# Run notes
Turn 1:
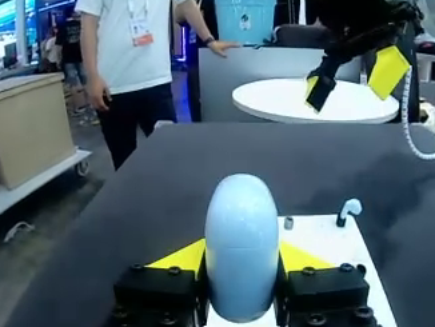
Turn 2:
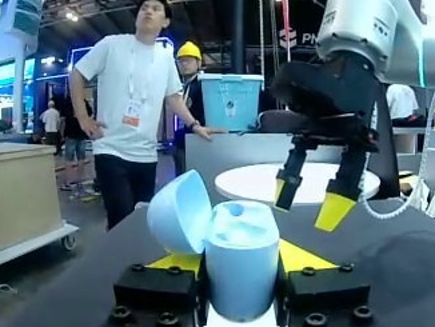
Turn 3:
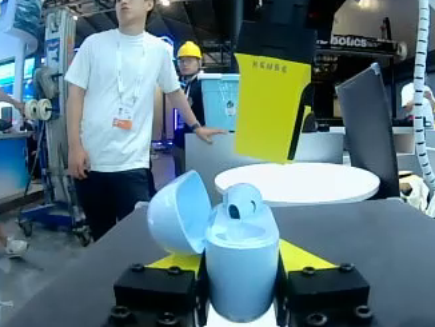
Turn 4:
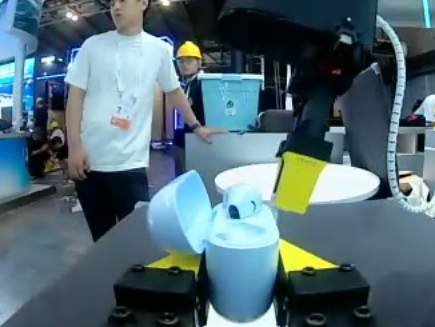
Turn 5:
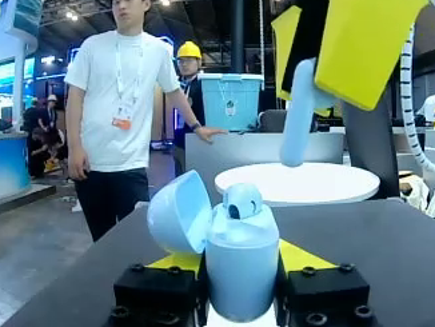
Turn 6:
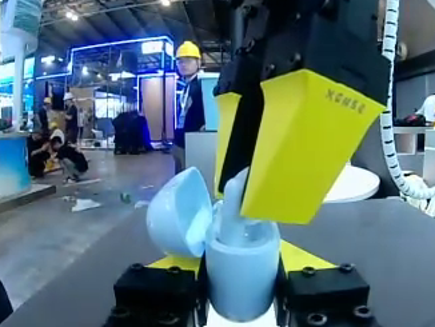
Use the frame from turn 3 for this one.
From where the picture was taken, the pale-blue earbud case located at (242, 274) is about 3.6 inches away.
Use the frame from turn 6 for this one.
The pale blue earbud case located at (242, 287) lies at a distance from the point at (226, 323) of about 8.5 inches.
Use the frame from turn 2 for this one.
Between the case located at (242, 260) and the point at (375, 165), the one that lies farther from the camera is the point at (375, 165).
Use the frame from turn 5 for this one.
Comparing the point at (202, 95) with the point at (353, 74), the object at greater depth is the point at (202, 95).
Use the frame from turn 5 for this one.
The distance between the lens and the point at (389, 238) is 16.6 inches.
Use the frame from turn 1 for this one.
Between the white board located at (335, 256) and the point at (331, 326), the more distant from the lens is the white board located at (335, 256).
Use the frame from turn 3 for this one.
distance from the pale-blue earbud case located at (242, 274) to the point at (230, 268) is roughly 0.2 inches
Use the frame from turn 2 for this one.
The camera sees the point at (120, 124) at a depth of 47.6 inches.
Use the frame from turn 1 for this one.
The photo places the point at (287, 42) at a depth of 50.6 inches.
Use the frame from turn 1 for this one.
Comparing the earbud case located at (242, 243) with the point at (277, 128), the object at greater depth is the point at (277, 128).
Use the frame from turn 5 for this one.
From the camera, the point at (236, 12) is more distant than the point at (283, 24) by 104.9 inches.
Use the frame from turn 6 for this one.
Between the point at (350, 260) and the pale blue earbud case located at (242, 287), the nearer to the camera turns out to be the pale blue earbud case located at (242, 287).
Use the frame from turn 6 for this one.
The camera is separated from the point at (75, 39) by 221.7 inches.
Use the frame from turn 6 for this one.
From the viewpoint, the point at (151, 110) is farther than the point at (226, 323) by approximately 212.1 inches.
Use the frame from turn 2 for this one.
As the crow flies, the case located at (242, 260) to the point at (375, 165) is 43.8 inches.
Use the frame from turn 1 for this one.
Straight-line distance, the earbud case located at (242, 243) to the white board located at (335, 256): 8.1 inches.
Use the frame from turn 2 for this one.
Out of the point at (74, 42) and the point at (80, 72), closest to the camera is the point at (80, 72).
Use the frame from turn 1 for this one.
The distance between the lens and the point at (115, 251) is 11.0 inches.
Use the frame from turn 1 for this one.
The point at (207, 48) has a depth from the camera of 52.8 inches.
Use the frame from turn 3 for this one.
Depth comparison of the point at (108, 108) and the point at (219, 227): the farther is the point at (108, 108).
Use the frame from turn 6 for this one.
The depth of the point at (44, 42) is 215.7 inches.
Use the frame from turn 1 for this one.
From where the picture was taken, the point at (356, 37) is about 10.2 inches away.
